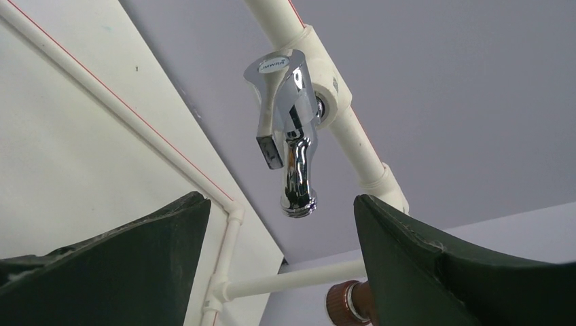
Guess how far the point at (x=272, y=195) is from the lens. 73.7 cm
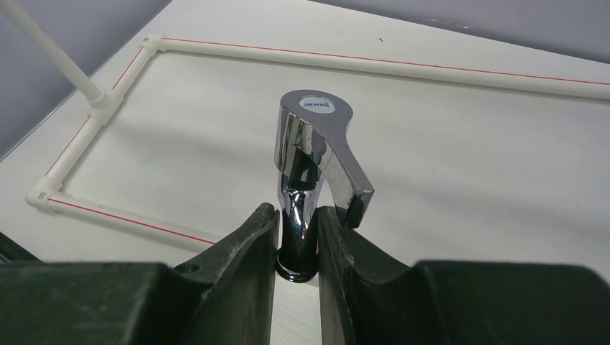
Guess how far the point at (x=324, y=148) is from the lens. 10.8 cm
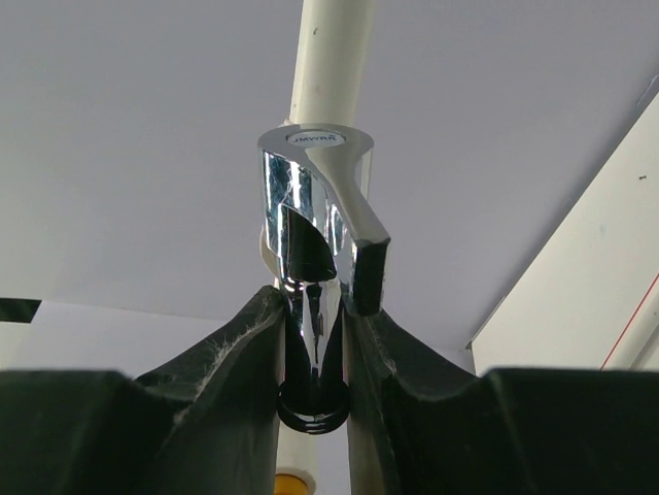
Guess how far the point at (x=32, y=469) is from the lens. 2.9 cm
